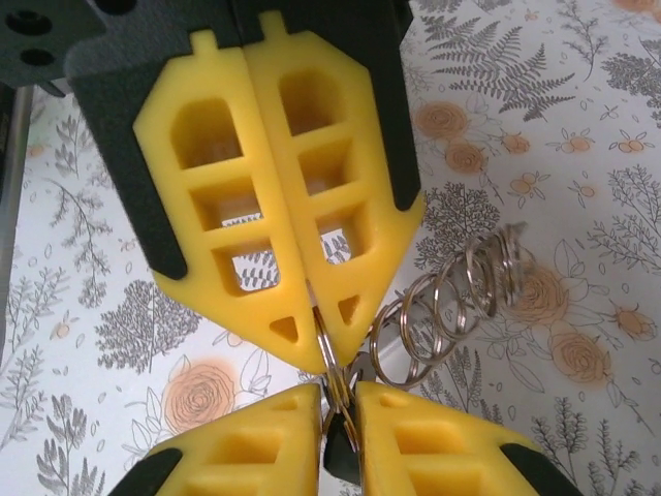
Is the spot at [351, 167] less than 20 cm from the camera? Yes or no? yes
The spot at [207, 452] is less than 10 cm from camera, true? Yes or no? yes
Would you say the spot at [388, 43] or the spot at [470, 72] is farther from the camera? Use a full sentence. Comparing the spot at [470, 72] and the spot at [388, 43], the more distant object is the spot at [470, 72].
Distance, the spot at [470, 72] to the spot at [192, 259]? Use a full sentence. From the spot at [470, 72] to the spot at [192, 259] it is 33.1 cm.
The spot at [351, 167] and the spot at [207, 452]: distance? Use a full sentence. The distance from the spot at [351, 167] to the spot at [207, 452] is 5.4 cm.
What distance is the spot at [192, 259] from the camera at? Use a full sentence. The camera is separated from the spot at [192, 259] by 7.0 cm.
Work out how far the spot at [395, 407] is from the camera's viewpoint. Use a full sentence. The spot at [395, 407] appears at a camera distance of 7.6 cm.
